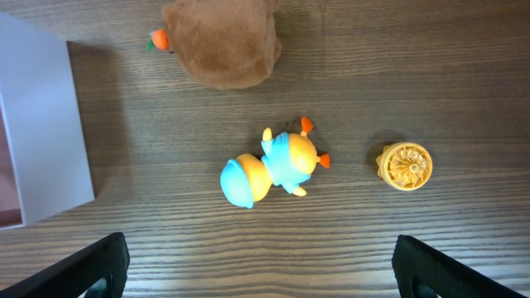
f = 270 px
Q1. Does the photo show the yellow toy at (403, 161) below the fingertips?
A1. no

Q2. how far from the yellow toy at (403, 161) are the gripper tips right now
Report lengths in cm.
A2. 23.5 cm

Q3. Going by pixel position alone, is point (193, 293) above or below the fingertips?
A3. below

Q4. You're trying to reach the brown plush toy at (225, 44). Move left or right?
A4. left

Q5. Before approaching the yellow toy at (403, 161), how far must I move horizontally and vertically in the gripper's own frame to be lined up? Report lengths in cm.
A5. 14.5 cm right, 5.6 cm down

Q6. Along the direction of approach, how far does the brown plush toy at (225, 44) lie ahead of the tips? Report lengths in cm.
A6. 15.9 cm

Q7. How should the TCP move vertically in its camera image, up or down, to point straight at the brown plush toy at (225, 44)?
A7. up

